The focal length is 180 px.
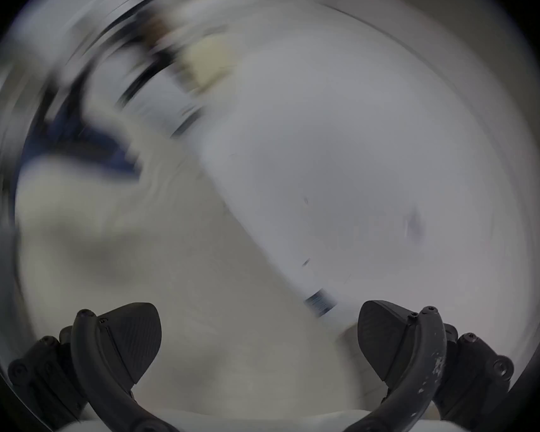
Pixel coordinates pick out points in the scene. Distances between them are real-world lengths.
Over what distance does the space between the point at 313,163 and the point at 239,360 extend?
1.168 meters

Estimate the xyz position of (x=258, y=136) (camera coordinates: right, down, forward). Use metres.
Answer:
(-0.081, -0.604, 1.281)

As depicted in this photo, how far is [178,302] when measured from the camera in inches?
15.64

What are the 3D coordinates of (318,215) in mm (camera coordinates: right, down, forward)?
(325, -6, 1186)

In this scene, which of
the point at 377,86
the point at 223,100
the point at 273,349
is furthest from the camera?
the point at 223,100

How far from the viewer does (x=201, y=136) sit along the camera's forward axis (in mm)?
1410

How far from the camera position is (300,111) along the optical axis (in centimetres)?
119.6

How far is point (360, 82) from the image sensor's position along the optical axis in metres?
1.064

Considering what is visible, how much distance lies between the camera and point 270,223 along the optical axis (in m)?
1.266

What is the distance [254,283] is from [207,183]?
883 millimetres

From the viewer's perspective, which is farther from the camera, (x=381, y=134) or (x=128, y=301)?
(x=381, y=134)

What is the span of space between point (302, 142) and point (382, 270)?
1.062 meters

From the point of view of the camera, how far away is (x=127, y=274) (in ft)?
1.090

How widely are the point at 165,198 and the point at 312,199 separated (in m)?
0.898

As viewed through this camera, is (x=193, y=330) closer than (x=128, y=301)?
No

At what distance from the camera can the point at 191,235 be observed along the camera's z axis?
2.184ft

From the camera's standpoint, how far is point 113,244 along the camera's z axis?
0.352 m

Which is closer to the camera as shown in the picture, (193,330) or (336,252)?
(193,330)

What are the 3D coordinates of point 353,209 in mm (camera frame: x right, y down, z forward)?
(559, -44, 1127)

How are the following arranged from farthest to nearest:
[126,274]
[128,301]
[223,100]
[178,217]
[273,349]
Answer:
[223,100], [178,217], [273,349], [126,274], [128,301]

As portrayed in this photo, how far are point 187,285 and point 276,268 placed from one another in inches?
26.18

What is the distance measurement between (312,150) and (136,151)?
1.109 m

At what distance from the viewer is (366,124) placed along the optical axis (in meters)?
1.078
